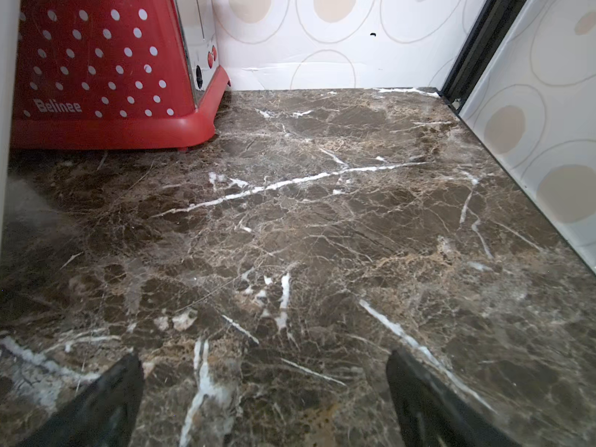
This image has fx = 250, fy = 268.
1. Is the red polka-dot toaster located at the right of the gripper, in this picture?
No
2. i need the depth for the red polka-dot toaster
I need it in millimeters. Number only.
225
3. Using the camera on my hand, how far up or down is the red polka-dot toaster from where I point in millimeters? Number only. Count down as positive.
-94
